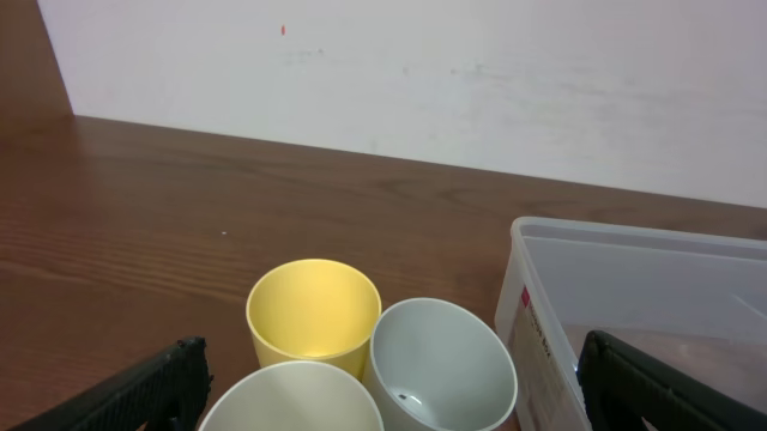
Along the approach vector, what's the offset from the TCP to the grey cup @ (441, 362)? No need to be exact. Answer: 11 cm
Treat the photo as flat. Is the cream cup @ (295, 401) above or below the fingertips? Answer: below
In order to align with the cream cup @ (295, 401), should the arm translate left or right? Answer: left
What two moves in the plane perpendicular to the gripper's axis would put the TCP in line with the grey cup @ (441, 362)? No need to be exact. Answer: 4 cm right and 12 cm down
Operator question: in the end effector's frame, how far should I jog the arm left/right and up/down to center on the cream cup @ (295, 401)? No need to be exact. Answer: 4 cm left and 9 cm down
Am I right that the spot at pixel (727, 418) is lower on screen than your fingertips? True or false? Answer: true
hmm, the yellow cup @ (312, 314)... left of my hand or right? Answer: left
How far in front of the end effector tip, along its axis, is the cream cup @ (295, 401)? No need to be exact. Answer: 6 cm
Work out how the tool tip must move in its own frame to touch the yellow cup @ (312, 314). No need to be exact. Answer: 5 cm left, 10 cm down and 14 cm forward
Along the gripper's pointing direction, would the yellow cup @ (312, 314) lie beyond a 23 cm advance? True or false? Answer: false
